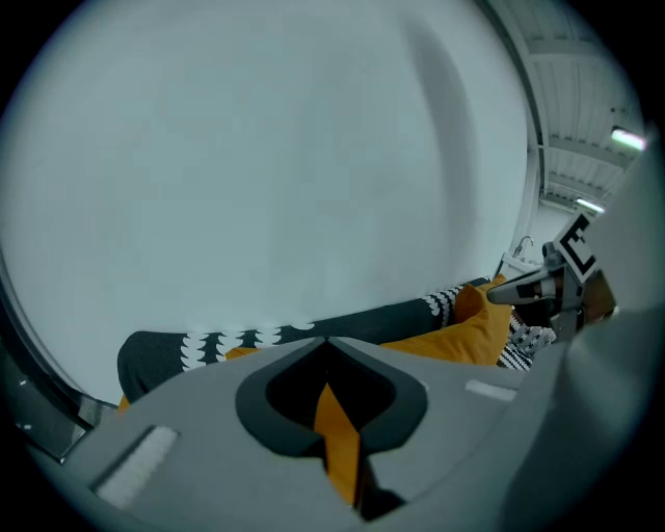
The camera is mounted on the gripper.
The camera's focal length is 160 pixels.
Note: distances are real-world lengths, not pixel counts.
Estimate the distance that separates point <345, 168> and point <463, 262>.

23.6 inches.

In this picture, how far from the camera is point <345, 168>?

9.0 inches.

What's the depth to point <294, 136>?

7.1 inches.

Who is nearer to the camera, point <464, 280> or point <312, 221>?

Point <312, 221>.

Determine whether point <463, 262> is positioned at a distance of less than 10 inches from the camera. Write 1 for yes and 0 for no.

0

